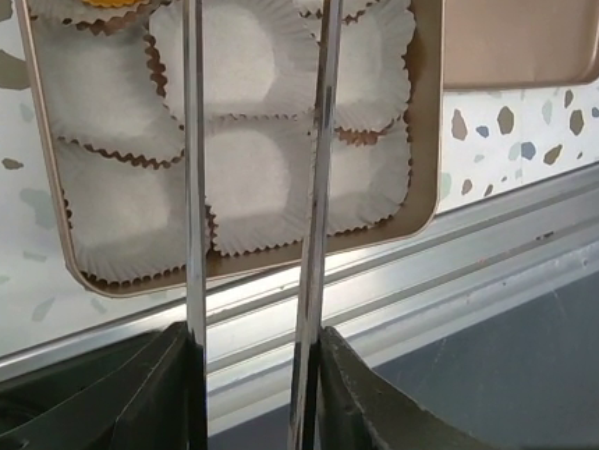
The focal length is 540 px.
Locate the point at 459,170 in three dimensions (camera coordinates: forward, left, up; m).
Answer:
(0.362, -0.105, 0.036)

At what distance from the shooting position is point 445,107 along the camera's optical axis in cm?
34.5

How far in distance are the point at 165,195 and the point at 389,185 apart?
4.89 inches

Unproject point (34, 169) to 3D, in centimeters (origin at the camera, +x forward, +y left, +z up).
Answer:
(24.8, 12.3, 2.6)

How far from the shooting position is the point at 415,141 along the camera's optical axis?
0.297 metres

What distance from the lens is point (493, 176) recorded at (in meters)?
0.378

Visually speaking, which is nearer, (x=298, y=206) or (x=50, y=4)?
(x=50, y=4)

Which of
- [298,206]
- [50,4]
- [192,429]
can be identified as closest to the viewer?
[192,429]

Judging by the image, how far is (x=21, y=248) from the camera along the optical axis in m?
0.253

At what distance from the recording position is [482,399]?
420 millimetres

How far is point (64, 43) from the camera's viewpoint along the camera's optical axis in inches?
9.17

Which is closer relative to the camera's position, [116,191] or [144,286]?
[144,286]

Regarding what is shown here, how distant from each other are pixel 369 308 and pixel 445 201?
0.087 metres

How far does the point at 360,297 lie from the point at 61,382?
18.1 cm

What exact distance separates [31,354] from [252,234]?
4.93 inches

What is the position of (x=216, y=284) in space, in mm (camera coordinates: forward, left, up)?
(304, 47, -34)

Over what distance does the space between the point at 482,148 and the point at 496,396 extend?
7.80 inches

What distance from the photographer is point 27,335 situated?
0.264m

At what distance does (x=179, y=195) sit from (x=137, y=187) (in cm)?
2.2

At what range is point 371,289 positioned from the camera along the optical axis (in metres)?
0.351

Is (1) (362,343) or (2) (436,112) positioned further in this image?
(1) (362,343)

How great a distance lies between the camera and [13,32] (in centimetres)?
23.2

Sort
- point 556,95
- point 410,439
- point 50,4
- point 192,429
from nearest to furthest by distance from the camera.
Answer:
point 410,439 → point 192,429 → point 50,4 → point 556,95
